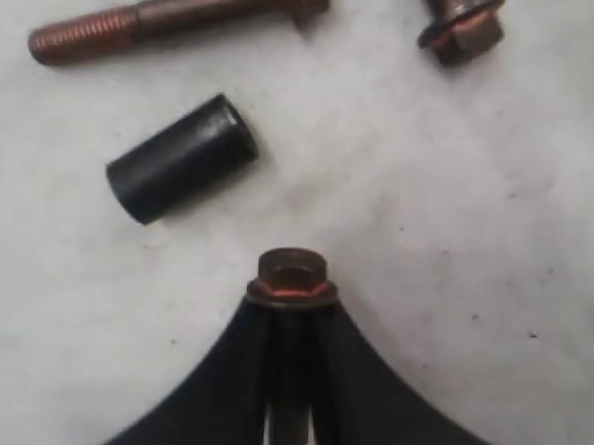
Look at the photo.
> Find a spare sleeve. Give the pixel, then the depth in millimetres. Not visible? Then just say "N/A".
(181, 159), 126mm
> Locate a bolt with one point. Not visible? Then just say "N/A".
(293, 274)
